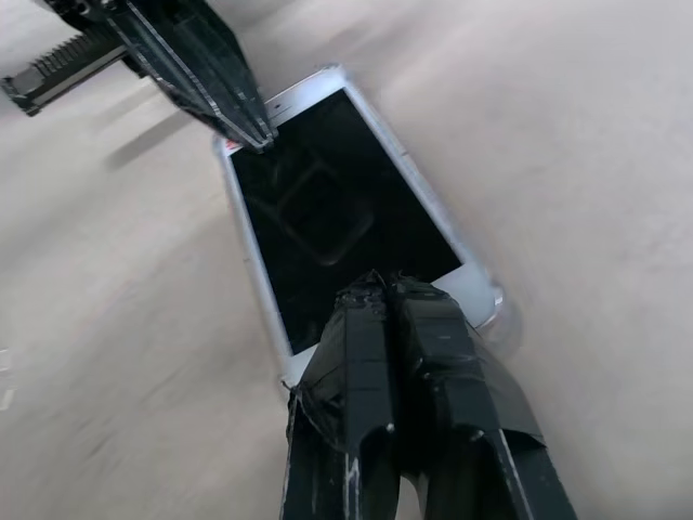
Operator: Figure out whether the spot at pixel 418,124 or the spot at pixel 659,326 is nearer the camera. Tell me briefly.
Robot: The spot at pixel 659,326, it seems.
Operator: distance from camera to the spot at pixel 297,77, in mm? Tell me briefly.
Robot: 173mm from the camera.
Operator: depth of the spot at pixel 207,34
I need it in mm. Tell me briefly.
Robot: I'd say 140mm.
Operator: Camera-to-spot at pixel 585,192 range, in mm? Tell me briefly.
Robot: Its depth is about 118mm.
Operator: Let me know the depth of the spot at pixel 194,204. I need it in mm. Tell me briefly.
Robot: Estimated at 151mm.
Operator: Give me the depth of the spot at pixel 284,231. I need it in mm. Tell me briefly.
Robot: About 134mm.
